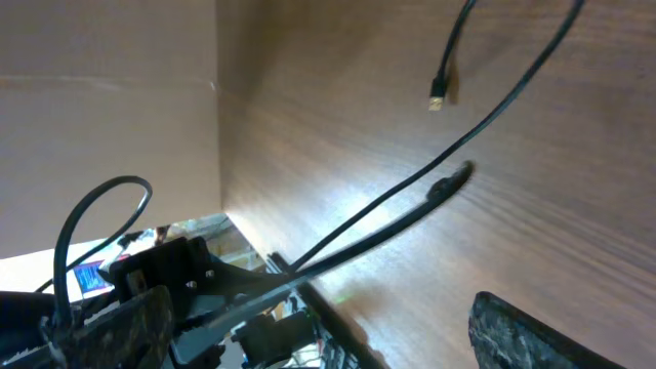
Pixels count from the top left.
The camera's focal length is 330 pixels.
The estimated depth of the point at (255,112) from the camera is 74.0cm.
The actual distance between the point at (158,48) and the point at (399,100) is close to 66.3cm.
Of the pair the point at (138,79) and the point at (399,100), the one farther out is the point at (138,79).
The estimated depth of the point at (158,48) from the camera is 79.1cm.
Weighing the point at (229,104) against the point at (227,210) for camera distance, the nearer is the point at (229,104).
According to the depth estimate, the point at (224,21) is 79.6cm from the camera.
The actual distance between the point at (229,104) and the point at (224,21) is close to 19.6cm.
